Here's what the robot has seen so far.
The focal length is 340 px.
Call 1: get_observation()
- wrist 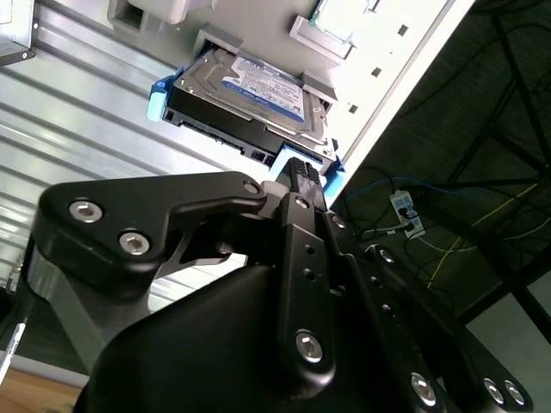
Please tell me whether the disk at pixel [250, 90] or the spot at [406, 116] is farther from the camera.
The spot at [406, 116].
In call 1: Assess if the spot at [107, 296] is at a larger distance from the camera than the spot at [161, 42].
No.
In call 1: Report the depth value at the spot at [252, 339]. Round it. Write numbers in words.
Seven centimetres.
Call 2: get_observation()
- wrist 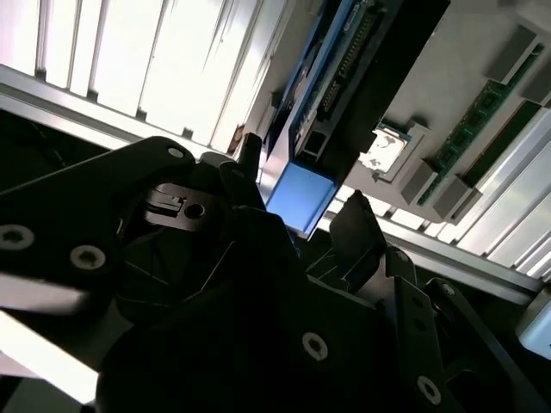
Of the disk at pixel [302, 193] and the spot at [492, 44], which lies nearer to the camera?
The disk at pixel [302, 193].
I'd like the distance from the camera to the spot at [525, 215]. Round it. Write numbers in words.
Thirty-three centimetres.
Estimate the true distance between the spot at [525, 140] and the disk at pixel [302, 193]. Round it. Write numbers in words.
Twenty-six centimetres.
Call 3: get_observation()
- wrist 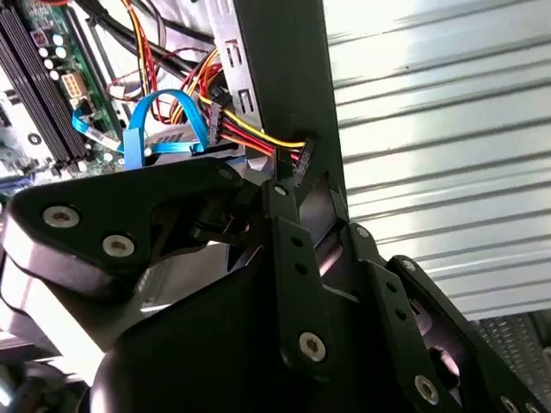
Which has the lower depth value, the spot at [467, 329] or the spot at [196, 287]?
The spot at [467, 329].
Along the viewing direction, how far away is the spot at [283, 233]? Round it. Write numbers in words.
Nine centimetres.
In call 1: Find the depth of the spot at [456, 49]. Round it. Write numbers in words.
One hundred six centimetres.
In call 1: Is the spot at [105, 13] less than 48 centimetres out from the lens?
Yes.
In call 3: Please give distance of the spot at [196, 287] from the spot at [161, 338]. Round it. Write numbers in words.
Twenty-two centimetres.
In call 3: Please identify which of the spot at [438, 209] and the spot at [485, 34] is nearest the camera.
The spot at [485, 34].
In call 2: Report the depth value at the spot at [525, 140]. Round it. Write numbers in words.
Twenty-nine centimetres.
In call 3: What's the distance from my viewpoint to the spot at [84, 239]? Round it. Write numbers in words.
Seven centimetres.
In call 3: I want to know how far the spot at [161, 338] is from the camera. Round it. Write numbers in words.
Six centimetres.
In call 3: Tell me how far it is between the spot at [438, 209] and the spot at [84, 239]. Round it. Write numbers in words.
Forty-one centimetres.
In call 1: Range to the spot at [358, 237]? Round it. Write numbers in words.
One hundred forty-seven centimetres.
